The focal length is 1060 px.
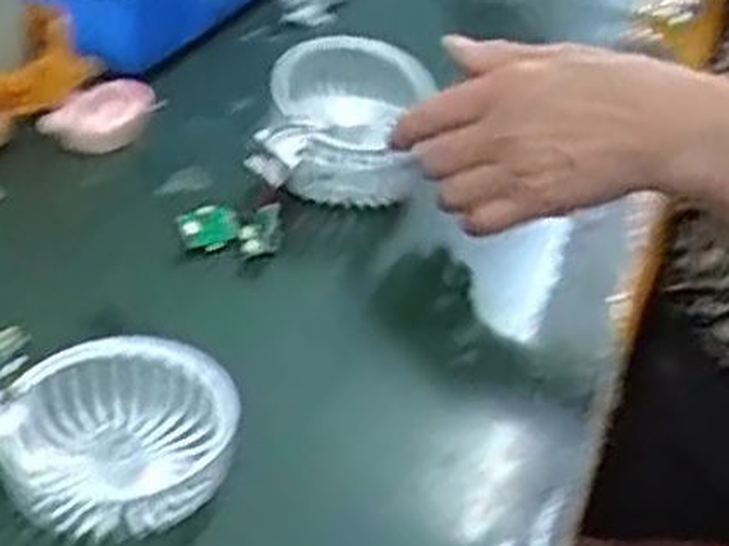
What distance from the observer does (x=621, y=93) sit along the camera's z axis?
0.492 meters

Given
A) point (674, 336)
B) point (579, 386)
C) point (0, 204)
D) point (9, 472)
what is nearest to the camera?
point (9, 472)

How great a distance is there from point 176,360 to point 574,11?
0.691 m

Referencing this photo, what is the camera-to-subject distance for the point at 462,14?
3.088 ft

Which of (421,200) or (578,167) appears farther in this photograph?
(421,200)

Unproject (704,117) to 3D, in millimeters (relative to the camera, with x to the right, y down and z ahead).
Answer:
(156, -72, 502)

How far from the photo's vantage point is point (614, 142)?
1.666ft

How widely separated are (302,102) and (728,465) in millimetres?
385

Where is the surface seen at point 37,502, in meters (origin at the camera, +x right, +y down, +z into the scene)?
(-0.125, 0.087, 0.397)

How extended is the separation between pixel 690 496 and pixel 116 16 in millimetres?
511

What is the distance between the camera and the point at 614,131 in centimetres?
50.4

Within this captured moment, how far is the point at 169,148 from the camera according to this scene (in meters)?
0.630

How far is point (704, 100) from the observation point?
490mm

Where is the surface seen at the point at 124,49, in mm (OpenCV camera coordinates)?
(-155, -146, 678)

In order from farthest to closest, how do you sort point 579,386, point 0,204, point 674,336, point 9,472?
point 674,336
point 0,204
point 579,386
point 9,472

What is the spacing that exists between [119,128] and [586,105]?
28.1cm

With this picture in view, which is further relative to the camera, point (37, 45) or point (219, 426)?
point (37, 45)

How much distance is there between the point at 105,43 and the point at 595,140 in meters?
0.327

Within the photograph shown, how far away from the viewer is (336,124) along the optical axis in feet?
2.016

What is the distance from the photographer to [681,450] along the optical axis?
755mm

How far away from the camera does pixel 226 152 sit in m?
0.613

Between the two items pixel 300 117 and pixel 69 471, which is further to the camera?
pixel 300 117

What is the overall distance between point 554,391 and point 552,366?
12mm
